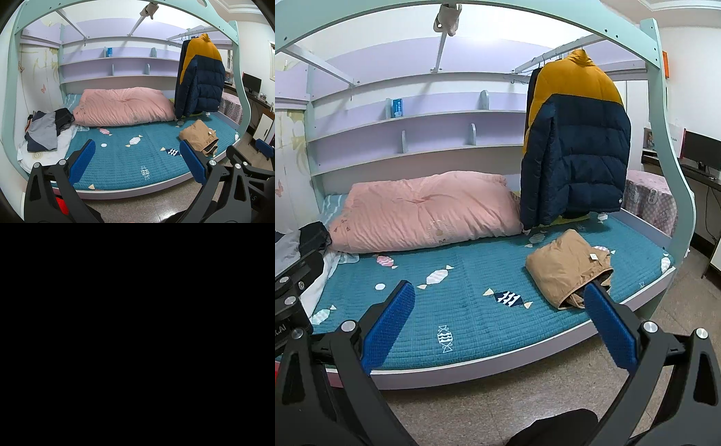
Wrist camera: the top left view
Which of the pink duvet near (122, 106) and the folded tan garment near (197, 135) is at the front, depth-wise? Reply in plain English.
Between the pink duvet near (122, 106) and the folded tan garment near (197, 135), the one that comes first in depth is the folded tan garment.

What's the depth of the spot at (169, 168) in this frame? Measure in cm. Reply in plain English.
The spot at (169, 168) sits 54.7 cm from the camera.

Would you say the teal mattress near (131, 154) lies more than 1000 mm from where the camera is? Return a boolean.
false

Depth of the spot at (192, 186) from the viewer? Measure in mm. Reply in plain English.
Measured from the camera, the spot at (192, 186) is 730 mm away.

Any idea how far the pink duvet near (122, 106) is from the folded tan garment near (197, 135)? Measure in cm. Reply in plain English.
In the real scene, the pink duvet near (122, 106) and the folded tan garment near (197, 135) are separated by 67.6 cm, point to point.

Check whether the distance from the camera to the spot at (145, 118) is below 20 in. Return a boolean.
false

